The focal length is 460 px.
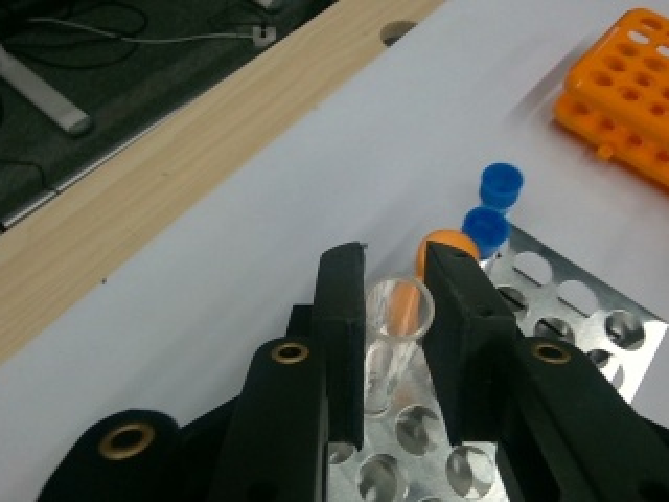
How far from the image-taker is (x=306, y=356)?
0.071 m

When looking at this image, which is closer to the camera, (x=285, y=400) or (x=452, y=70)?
(x=285, y=400)

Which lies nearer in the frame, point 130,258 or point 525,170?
point 130,258

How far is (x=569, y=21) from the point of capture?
1.383ft

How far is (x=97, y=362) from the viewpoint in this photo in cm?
26.2

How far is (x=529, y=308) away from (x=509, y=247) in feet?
0.105

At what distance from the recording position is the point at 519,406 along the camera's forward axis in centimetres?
6.7

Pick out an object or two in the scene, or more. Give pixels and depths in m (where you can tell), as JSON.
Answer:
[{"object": "metal rack", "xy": [578, 314], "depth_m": 0.200}, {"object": "orange-capped tube", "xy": [446, 235]}, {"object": "clear uncapped tube", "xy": [389, 346]}]

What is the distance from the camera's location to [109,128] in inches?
48.44

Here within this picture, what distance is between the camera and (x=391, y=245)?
0.988 ft

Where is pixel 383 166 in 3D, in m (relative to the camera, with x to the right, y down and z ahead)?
(0.036, -0.062, 0.334)

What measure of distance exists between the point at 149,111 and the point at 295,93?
1016mm

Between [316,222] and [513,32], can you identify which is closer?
[316,222]

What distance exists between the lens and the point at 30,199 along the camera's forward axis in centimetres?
112.0

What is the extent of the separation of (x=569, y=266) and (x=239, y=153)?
25.7cm

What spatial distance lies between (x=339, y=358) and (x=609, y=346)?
0.547 ft

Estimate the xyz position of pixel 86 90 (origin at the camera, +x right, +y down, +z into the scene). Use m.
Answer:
(-0.694, -0.449, 1.293)

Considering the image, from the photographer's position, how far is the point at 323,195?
0.320 meters
